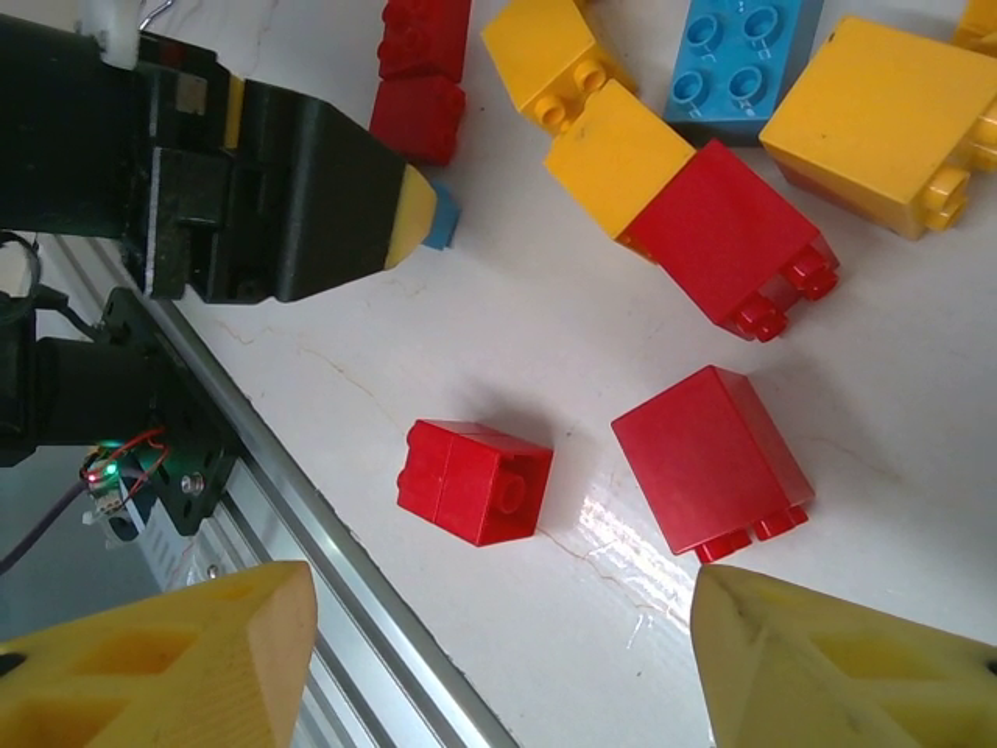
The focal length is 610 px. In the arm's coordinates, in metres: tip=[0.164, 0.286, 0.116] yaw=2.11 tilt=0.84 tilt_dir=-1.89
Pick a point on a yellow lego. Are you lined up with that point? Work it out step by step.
Yellow lego: pixel (884, 125)
Where the gripper would land, going straight down: (677, 542)
Offset right in the image ≈ 0.052 m
Offset up in the image ≈ 0.094 m
Image right, in the arm's axes = (cos(yaw), sin(yaw)) = (cos(2.11), sin(2.11)) = (-0.513, 0.858)
Image up, in the arm's axes = (-sin(yaw), cos(yaw)) = (-0.858, -0.513)
Move = offset right × image right + offset up × image up = 0.052 × (-0.513, 0.858) + 0.094 × (-0.858, -0.513) = (-0.107, -0.004) m
Goal = tip + move = (0.164, 0.286) + (-0.107, -0.004) = (0.057, 0.282) m
Distance to move = √((-0.107)² + (-0.004)²) = 0.107 m
Lined up (within 0.02 m)? 0.107 ≥ 0.02, so no
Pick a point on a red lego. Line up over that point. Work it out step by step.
Red lego: pixel (718, 474)
Where the gripper would land, going straight down: (677, 542)
Offset right in the image ≈ 0.012 m
Offset up in the image ≈ 0.018 m
Image right, in the arm's axes = (cos(yaw), sin(yaw)) = (cos(2.11), sin(2.11)) = (-0.513, 0.858)
Image up, in the arm's axes = (-sin(yaw), cos(yaw)) = (-0.858, -0.513)
Move = offset right × image right + offset up × image up = 0.012 × (-0.513, 0.858) + 0.018 × (-0.858, -0.513) = (-0.022, 0.001) m
Goal = tip + move = (0.164, 0.286) + (-0.022, 0.001) = (0.142, 0.287) m
Distance to move = √((-0.022)² + 0.001²) = 0.022 m
Lined up before the move (within 0.02 m)? 0.022 ≥ 0.02, so no
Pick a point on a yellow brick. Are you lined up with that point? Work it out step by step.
Yellow brick: pixel (617, 155)
Where the gripper would land, going straight down: (677, 542)
Offset right in the image ≈ -0.013 m
Offset up in the image ≈ 0.107 m
Image right, in the arm's axes = (cos(yaw), sin(yaw)) = (cos(2.11), sin(2.11)) = (-0.513, 0.858)
Image up, in the arm's axes = (-sin(yaw), cos(yaw)) = (-0.858, -0.513)
Move = offset right × image right + offset up × image up = -0.013 × (-0.513, 0.858) + 0.107 × (-0.858, -0.513) = (-0.085, -0.066) m
Goal = tip + move = (0.164, 0.286) + (-0.085, -0.066) = (0.079, 0.220) m
Distance to move = √((-0.085)² + (-0.066)²) = 0.108 m
Lined up (within 0.02 m)? 0.108 ≥ 0.02, so no
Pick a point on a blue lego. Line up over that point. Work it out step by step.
Blue lego: pixel (745, 47)
Where the gripper would land, going straight down: (677, 542)
Offset right in the image ≈ 0.021 m
Offset up in the image ≈ 0.132 m
Image right, in the arm's axes = (cos(yaw), sin(yaw)) = (cos(2.11), sin(2.11)) = (-0.513, 0.858)
Image up, in the arm's axes = (-sin(yaw), cos(yaw)) = (-0.858, -0.513)
Move = offset right × image right + offset up × image up = 0.021 × (-0.513, 0.858) + 0.132 × (-0.858, -0.513) = (-0.124, -0.050) m
Goal = tip + move = (0.164, 0.286) + (-0.124, -0.050) = (0.040, 0.236) m
Distance to move = √((-0.124)² + (-0.050)²) = 0.134 m
Lined up before the move (within 0.02 m)? 0.134 ≥ 0.02, so no
